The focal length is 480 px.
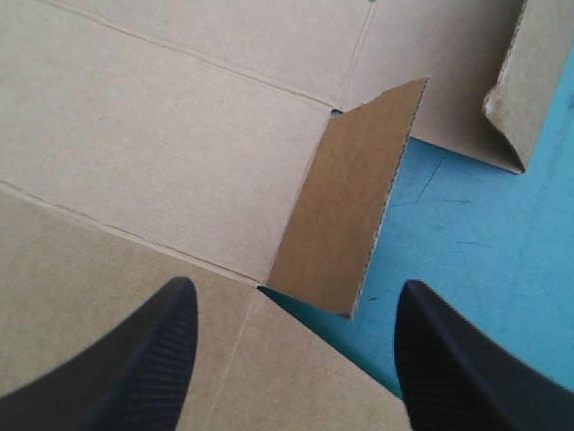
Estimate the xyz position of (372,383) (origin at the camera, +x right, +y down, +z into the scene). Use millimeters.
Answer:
(44, 86, 253)

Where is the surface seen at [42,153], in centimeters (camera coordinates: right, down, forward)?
(-13.3, -3.4, 26.3)

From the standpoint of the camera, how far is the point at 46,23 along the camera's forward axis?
0.860ft

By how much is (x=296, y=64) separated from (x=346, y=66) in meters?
0.027

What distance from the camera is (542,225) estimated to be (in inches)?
9.71

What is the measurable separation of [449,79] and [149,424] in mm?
222

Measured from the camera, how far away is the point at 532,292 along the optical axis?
0.811 ft

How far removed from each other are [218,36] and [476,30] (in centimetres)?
13.7

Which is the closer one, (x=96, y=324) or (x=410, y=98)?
(x=410, y=98)

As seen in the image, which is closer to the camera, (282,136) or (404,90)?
(404,90)

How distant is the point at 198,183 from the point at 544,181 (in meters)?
0.179

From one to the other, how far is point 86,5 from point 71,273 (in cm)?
14.6

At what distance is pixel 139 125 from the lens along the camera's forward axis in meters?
0.259

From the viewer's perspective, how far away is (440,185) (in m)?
0.250

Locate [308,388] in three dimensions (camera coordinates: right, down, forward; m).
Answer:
(0.011, 0.089, 0.255)

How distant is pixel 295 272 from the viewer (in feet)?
0.716

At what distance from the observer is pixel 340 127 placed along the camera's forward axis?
0.755 feet

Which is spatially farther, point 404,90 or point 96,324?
point 96,324

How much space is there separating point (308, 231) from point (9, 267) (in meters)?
0.167

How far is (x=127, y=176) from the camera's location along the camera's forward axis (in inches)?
10.23

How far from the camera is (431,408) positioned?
9.8 cm
